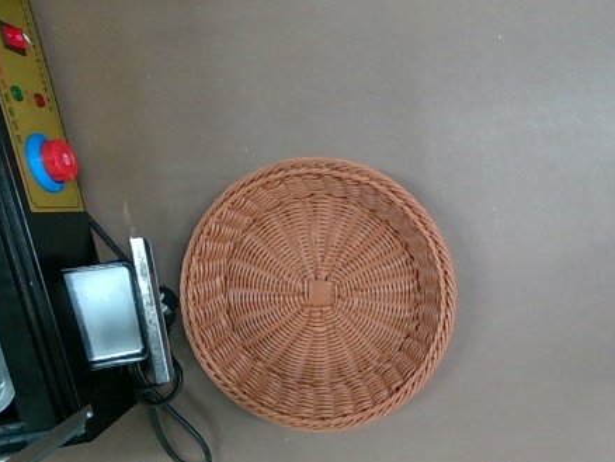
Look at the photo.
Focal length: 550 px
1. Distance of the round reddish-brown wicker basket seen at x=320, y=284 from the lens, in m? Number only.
0.611
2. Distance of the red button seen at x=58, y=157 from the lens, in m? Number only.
0.531
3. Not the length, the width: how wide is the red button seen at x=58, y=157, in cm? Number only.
3.2
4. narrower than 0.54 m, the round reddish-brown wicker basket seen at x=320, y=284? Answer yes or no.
Yes.
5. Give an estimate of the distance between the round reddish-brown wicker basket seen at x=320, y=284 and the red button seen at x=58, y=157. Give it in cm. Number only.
29.0
